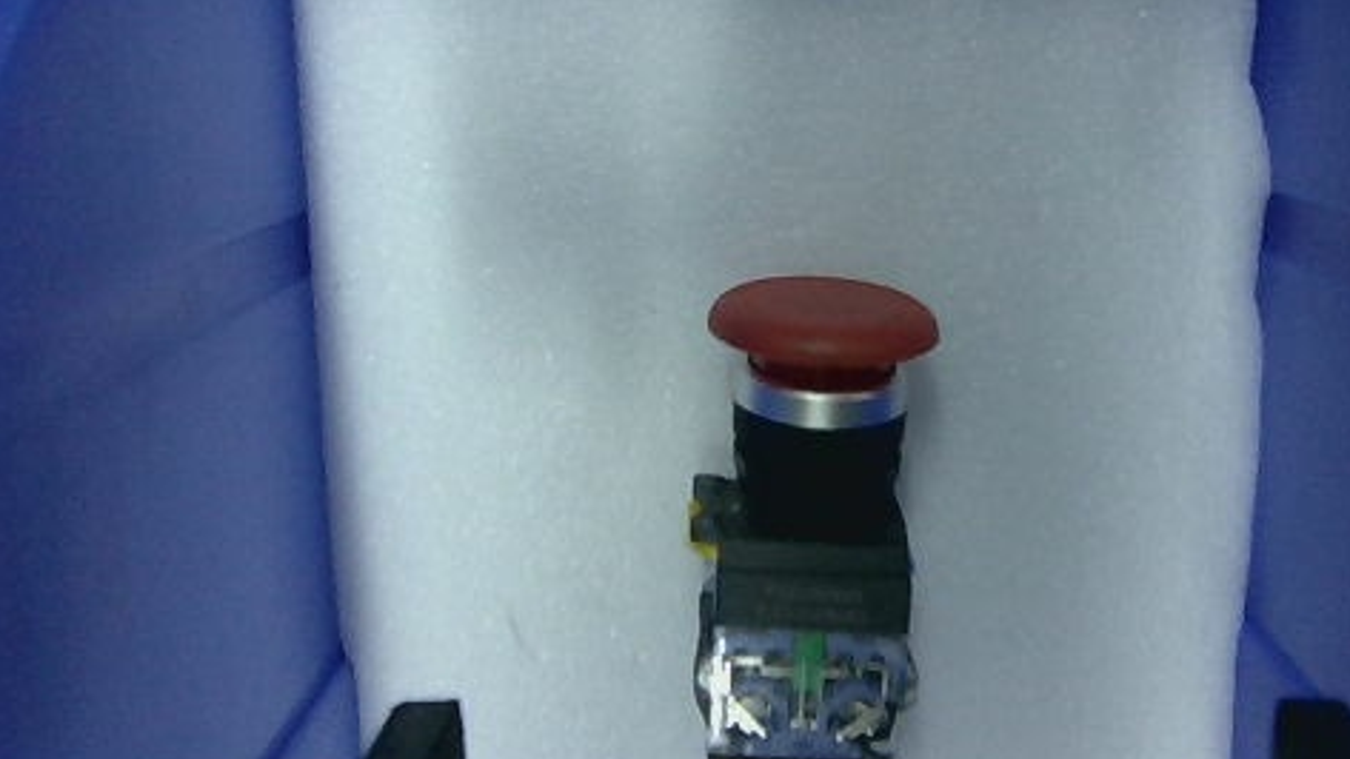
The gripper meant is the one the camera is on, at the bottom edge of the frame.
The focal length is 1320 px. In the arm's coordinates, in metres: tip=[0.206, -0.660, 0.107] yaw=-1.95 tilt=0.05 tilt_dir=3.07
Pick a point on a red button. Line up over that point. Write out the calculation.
Red button: at (811, 332)
Where the gripper would land: (851, 561)
Gap right in the picture ≈ -0.006 m
Gap up in the picture ≈ 0.037 m
Picture right, in the arm's axes = (cos(yaw), sin(yaw)) = (cos(-1.95), sin(-1.95)) = (-0.370, -0.929)
Picture up, in the arm's axes = (-sin(yaw), cos(yaw)) = (0.929, -0.370)
Move = gap right × picture right + gap up × picture up = -0.006 × (-0.370, -0.929) + 0.037 × (0.929, -0.370) = (0.037, -0.008) m
New position = tip + move = (0.206, -0.660) + (0.037, -0.008) = (0.243, -0.668) m
Distance to move = √(0.037² + (-0.008)²) = 0.038 m
Already lined up (within 0.02 m)? 0.038 ≥ 0.02, so no
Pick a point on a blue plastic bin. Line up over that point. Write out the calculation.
Blue plastic bin: at (107, 714)
Where the gripper would land: (851, 561)
Gap right in the picture ≈ -0.100 m
Gap up in the picture ≈ -0.003 m
Picture right, in the arm's axes = (cos(yaw), sin(yaw)) = (cos(-1.95), sin(-1.95)) = (-0.370, -0.929)
Picture up, in the arm's axes = (-sin(yaw), cos(yaw)) = (0.929, -0.370)
Move = gap right × picture right + gap up × picture up = -0.100 × (-0.370, -0.929) + (-0.003) × (0.929, -0.370) = (0.034, 0.094) m
New position = tip + move = (0.206, -0.660) + (0.034, 0.094) = (0.240, -0.566) m
Distance to move = √(0.034² + 0.094²) = 0.100 m
Already lined up (within 0.02 m)? 0.100 ≥ 0.02, so no
